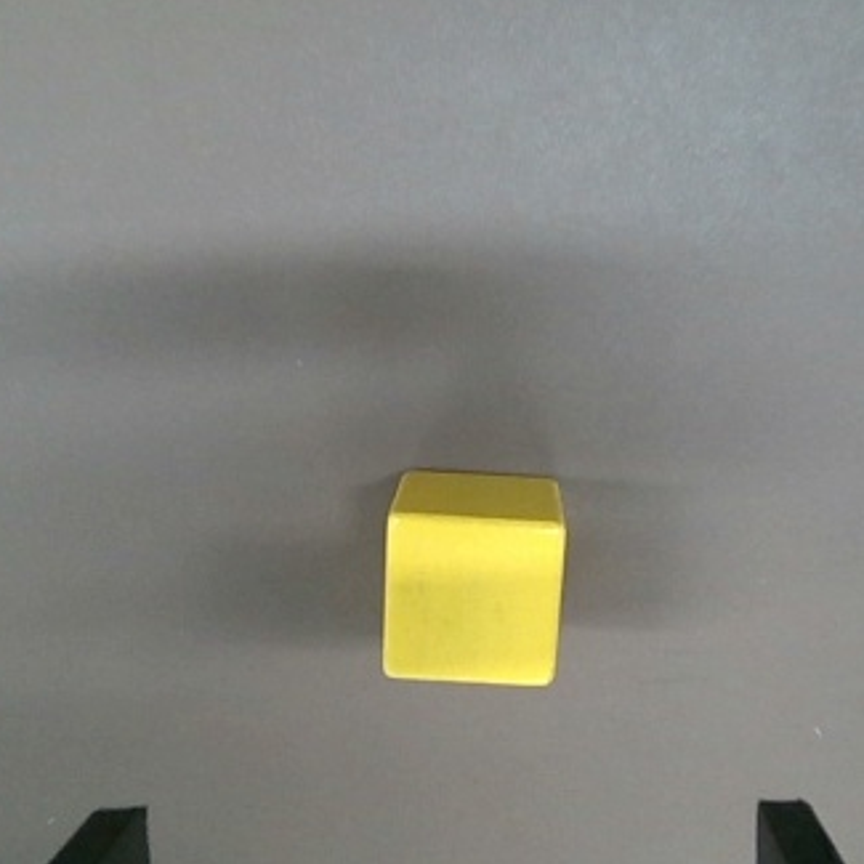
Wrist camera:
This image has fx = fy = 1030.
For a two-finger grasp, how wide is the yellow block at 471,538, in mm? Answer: Around 50 millimetres
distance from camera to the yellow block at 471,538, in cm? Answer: Around 29.3 centimetres
